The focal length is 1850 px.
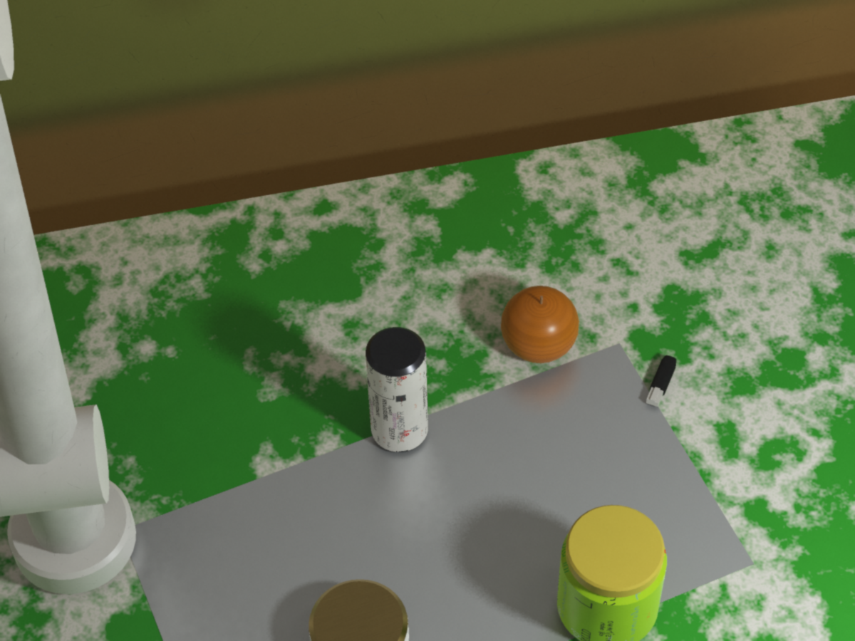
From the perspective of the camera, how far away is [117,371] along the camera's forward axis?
1.778m

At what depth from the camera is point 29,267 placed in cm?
140.1

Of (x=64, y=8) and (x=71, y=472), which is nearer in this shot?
(x=71, y=472)

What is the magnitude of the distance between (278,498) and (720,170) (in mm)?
585

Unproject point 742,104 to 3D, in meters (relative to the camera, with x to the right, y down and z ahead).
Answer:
(0.354, -0.243, 2.077)

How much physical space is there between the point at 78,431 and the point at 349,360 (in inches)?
13.29

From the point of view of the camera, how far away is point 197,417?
174.6 cm

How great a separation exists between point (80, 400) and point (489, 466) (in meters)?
0.395

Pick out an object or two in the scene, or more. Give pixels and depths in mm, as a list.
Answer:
- jar (611, 575): 1520 mm
- plug (661, 379): 1744 mm

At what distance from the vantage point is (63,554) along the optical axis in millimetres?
1622

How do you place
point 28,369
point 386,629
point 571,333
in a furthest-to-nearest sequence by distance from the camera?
1. point 571,333
2. point 386,629
3. point 28,369

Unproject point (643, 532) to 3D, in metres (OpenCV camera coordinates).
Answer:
(0.180, 0.177, 1.543)

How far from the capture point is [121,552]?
1.631m

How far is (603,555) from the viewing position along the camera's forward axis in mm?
1531

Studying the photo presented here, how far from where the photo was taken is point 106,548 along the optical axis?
1.625m

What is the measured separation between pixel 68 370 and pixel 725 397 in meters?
0.628

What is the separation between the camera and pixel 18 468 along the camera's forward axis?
1.513 meters

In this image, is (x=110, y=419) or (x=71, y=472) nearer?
(x=71, y=472)
